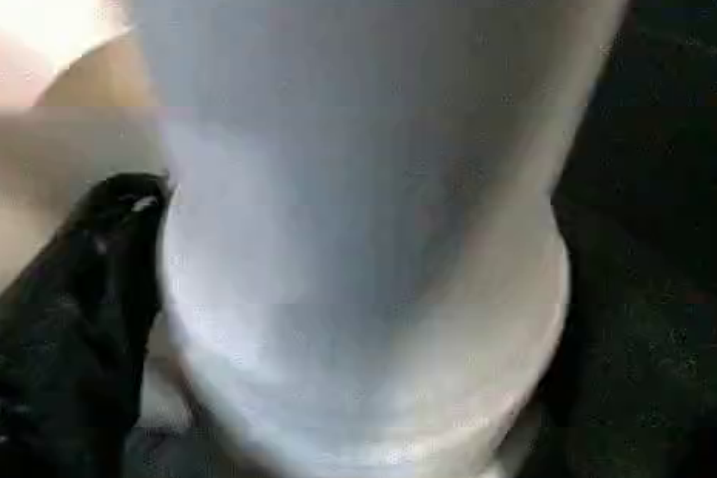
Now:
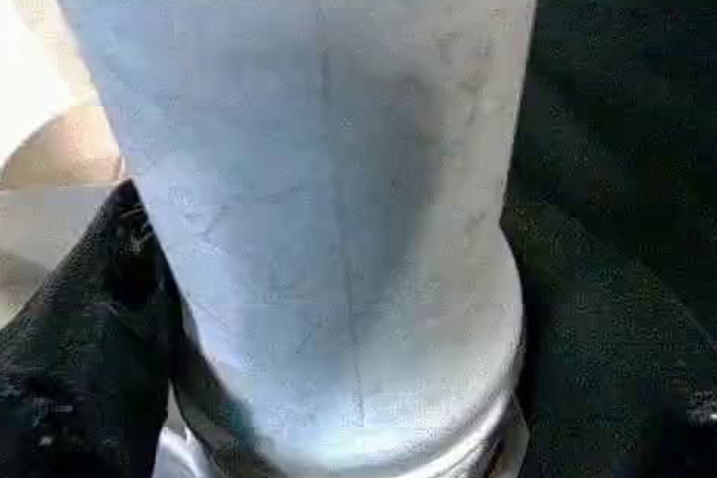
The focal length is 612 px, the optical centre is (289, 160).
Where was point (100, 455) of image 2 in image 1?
on the gripper
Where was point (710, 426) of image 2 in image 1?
on the gripper
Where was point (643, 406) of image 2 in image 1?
on the gripper
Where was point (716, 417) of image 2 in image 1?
on the gripper
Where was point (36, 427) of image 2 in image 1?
on the gripper
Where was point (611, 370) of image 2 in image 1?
on the gripper
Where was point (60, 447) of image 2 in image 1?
on the gripper
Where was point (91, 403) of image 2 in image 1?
on the gripper
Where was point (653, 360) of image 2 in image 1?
on the gripper
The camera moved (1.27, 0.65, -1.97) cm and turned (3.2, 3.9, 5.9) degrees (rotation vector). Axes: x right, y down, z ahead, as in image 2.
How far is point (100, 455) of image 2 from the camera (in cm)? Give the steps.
Match in image 1: it moves with the camera, so can't triangulate
Depth ≈ 6.5 cm
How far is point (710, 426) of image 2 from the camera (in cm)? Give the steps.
Match in image 1: it moves with the camera, so can't triangulate
Depth ≈ 5.7 cm
